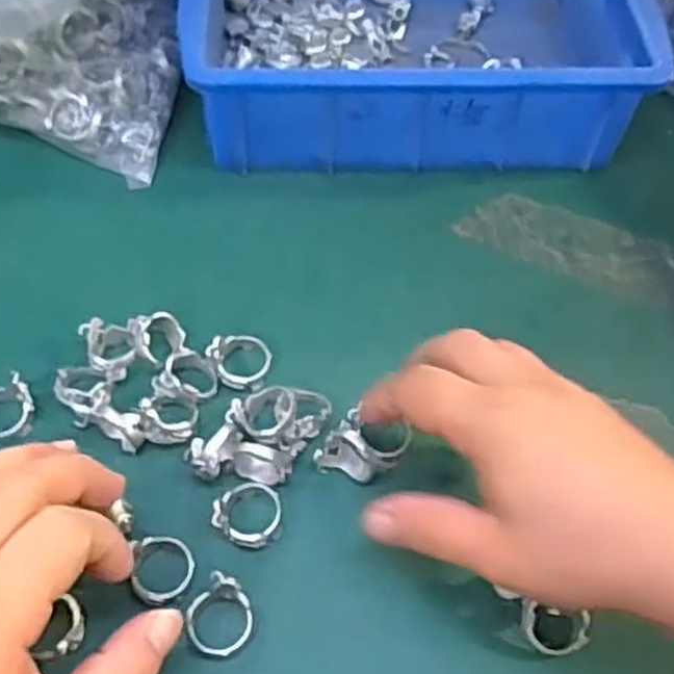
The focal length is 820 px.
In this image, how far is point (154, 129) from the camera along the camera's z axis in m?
0.445

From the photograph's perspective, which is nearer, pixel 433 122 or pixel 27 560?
pixel 27 560

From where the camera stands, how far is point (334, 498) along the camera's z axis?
0.347m

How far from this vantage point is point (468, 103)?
1.367 ft

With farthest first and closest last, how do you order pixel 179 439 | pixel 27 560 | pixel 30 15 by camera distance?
pixel 30 15 > pixel 179 439 > pixel 27 560

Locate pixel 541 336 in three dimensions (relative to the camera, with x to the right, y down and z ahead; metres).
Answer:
(0.098, 0.000, 0.399)

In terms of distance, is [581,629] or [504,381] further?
[581,629]

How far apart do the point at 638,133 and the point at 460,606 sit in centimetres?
28.9

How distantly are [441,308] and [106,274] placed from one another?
172 mm

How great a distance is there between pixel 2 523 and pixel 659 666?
0.791 ft

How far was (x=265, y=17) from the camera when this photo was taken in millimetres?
508

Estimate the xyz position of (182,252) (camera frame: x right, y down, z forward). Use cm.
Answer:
(-8.0, -4.4, 42.3)

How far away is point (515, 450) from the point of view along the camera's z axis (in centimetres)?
26.7

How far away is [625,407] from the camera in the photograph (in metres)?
0.380

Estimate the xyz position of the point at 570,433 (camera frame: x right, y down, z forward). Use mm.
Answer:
(74, 30, 264)

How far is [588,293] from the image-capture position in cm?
41.5

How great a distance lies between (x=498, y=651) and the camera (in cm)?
31.7

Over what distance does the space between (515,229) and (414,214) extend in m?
0.054

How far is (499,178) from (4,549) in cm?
31.8

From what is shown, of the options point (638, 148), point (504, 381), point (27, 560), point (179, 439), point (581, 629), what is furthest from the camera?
point (638, 148)

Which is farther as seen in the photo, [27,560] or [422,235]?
[422,235]

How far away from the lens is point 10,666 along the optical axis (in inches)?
9.20
